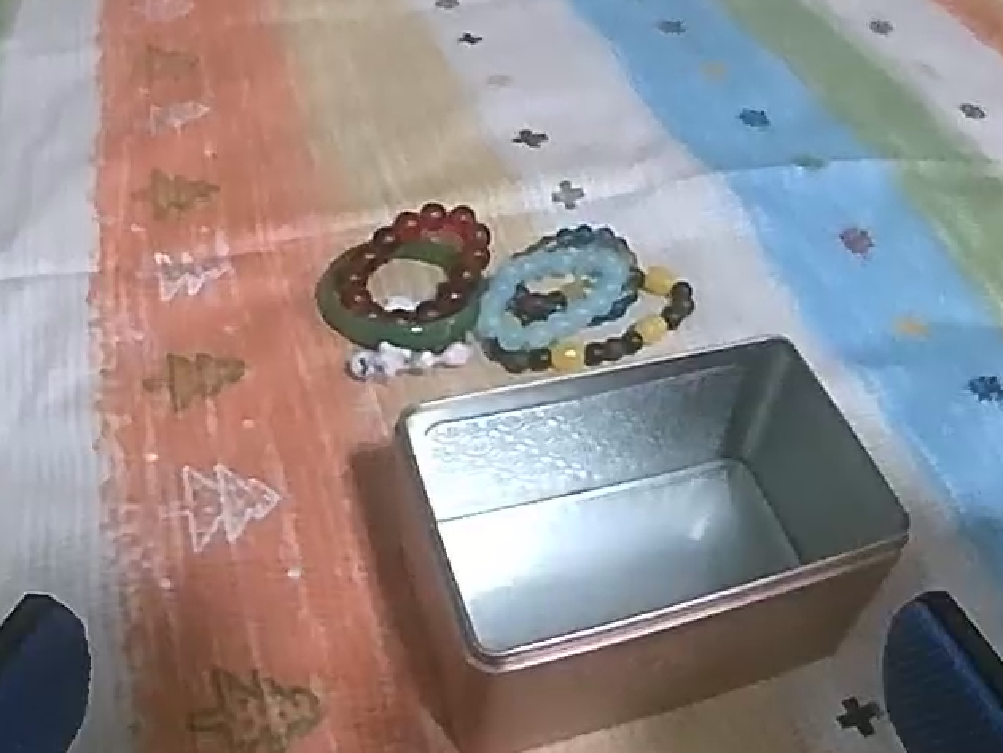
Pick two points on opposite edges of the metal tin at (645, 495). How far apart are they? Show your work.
Actual span: about 11.1 cm
Opposite edges: (618, 366), (689, 703)
Apparent span = sqrt((689 - 618)^2 + (703 - 366)^2) = 344 px
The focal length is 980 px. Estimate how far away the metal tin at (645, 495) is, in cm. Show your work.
Distance = focal length * actual span / apparent span = 980 * 11.1 / 344 = 31.6 cm
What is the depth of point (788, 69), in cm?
60.8
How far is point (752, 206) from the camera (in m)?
0.487
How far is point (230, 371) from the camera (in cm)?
38.3
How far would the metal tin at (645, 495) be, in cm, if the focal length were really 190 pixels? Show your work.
Distance = focal length * actual span / apparent span = 190 * 11.1 / 344 = 6.1 cm
